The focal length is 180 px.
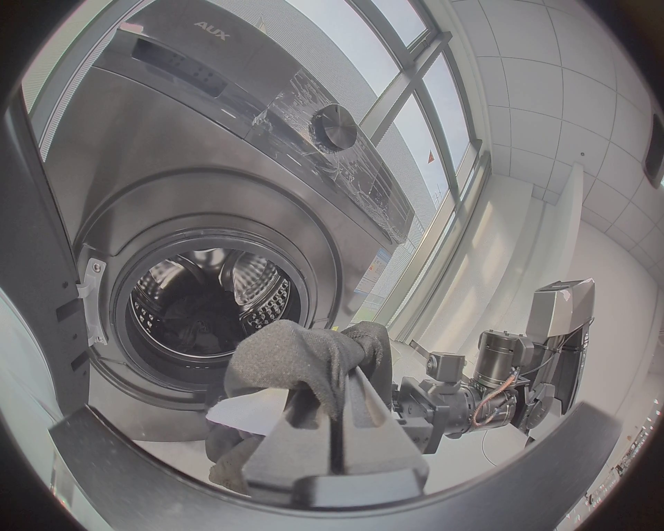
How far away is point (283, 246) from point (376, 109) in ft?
3.63

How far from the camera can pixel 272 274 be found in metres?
0.59

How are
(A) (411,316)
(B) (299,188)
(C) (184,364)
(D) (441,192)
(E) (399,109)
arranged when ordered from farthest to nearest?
1. (A) (411,316)
2. (D) (441,192)
3. (E) (399,109)
4. (C) (184,364)
5. (B) (299,188)

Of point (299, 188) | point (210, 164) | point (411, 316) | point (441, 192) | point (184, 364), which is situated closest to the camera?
point (210, 164)

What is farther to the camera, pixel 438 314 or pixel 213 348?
pixel 438 314

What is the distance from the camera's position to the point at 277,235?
0.23m

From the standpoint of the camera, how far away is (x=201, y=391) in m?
0.25

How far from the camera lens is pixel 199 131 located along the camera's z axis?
0.392 feet

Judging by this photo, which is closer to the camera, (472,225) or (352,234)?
(352,234)

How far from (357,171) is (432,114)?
158.1 cm

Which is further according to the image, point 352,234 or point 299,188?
point 352,234

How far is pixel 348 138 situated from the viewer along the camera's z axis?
201 millimetres

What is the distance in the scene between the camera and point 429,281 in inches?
80.70

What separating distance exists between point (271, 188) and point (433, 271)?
2.27 meters

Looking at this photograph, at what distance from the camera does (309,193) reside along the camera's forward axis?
0.22 metres

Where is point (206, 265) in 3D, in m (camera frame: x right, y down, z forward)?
(-0.342, 0.002, 0.427)

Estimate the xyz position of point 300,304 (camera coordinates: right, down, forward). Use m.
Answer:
(-0.058, 0.071, 0.311)

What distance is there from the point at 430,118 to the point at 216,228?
1767 mm

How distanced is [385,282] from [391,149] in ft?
4.19

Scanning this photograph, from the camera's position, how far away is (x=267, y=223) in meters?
0.22

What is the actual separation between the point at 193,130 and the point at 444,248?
95.39 inches

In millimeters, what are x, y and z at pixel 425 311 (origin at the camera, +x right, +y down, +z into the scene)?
(1252, 635, 2210)

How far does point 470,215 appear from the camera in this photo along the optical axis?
6.488 feet
